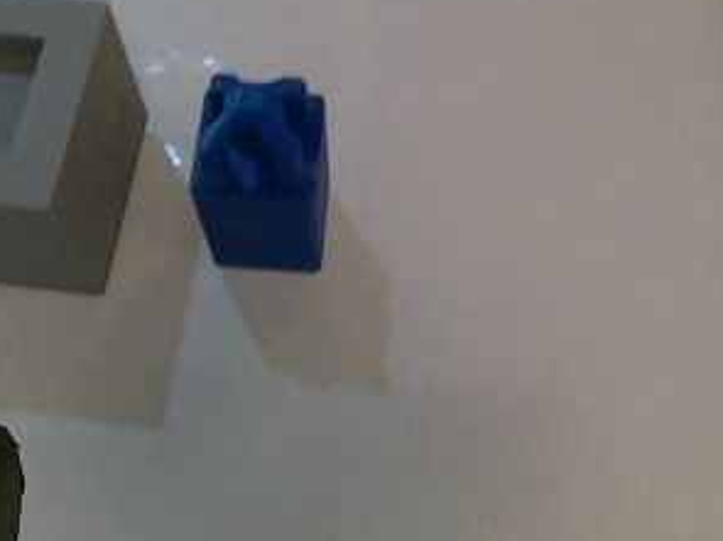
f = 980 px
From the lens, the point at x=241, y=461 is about 0.364 m away.
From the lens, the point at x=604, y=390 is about 0.379 m away.
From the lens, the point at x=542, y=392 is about 0.378 m away.
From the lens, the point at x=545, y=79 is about 0.446 m away.
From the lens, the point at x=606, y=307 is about 0.396 m away.
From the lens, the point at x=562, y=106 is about 0.440 m away.
